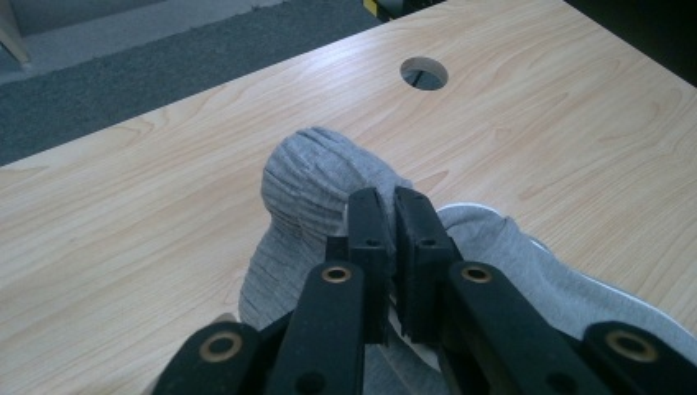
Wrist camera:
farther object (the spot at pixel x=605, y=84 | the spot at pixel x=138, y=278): The spot at pixel x=605, y=84.
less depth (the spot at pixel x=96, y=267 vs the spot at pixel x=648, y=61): The spot at pixel x=96, y=267.
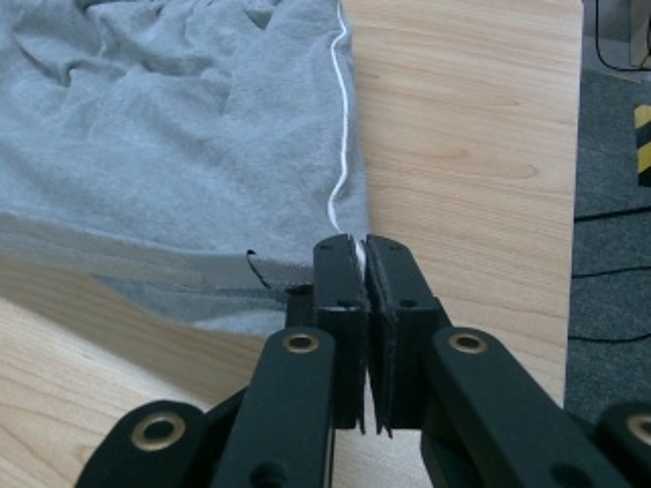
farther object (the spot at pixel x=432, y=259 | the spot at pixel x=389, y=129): The spot at pixel x=389, y=129.
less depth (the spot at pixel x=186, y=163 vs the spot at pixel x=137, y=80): The spot at pixel x=186, y=163.
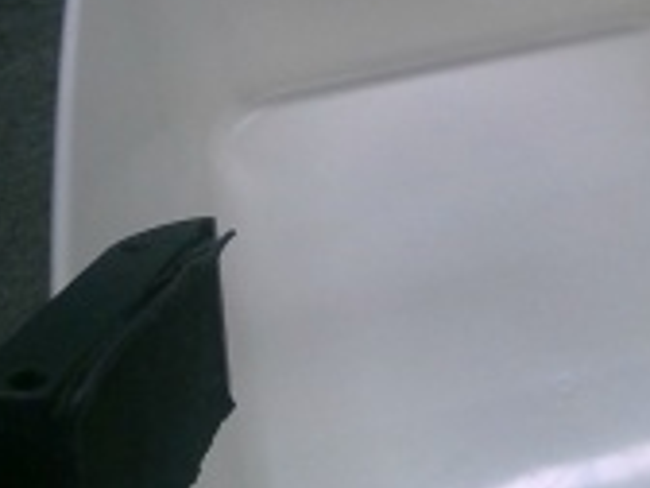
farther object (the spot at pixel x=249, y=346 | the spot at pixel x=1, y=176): The spot at pixel x=1, y=176.
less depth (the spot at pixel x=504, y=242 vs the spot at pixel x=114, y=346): The spot at pixel x=114, y=346.
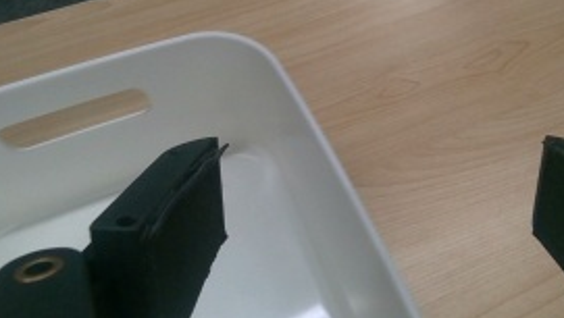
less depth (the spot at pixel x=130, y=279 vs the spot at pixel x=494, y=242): The spot at pixel x=130, y=279.
